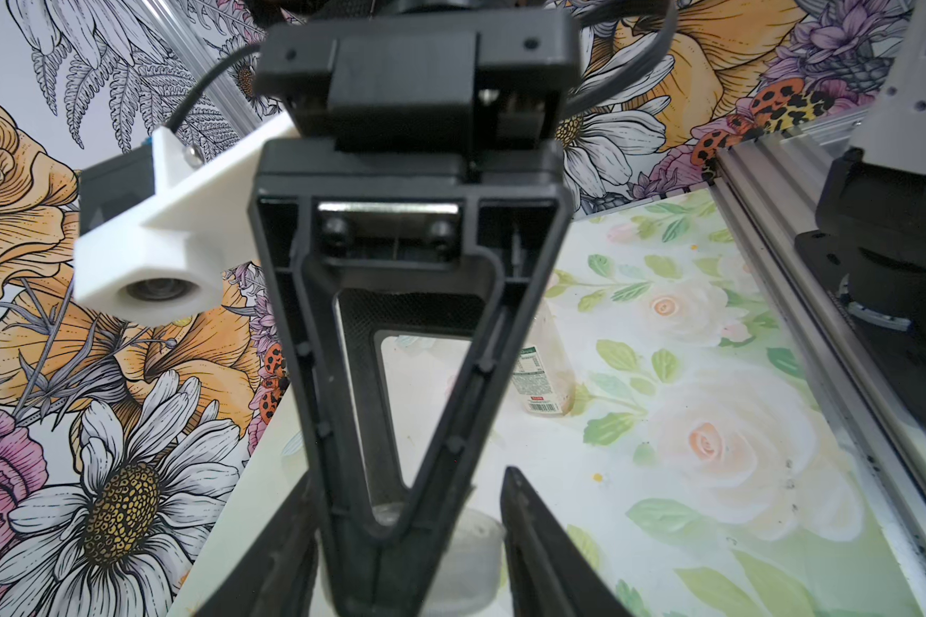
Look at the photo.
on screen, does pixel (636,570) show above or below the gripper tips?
Below
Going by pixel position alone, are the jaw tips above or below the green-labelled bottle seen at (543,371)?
Below
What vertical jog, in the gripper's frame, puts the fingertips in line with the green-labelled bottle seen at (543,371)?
0.134 m down
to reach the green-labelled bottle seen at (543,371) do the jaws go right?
Yep
